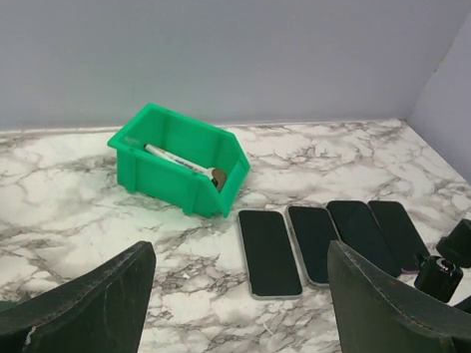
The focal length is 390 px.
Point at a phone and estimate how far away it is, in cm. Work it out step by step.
Location: (271, 268)
Endpoints: (245, 258), (292, 250)
Size in the image = sqrt((292 - 245)**2 + (258 - 250)**2) = 48 px
Real size ~ 6.9 cm
Depth = focal length * real size / size in the image = 390 * 6.9 / 48 = 56.1 cm
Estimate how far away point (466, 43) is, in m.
0.828
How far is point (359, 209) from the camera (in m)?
0.652
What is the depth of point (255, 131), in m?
0.764
